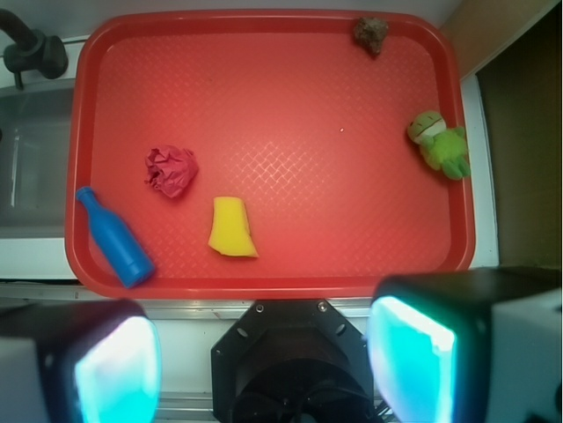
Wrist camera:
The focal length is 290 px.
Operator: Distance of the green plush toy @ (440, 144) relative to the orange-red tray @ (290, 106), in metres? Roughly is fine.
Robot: 0.15 m.
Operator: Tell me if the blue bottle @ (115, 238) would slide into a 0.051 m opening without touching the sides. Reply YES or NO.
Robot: YES.
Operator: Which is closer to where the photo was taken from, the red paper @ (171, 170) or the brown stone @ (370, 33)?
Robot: The red paper.
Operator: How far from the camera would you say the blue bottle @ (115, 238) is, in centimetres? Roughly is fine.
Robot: 27 cm.
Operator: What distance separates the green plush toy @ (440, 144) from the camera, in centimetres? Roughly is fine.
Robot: 28 cm.
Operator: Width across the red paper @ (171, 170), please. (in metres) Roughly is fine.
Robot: 0.04 m.
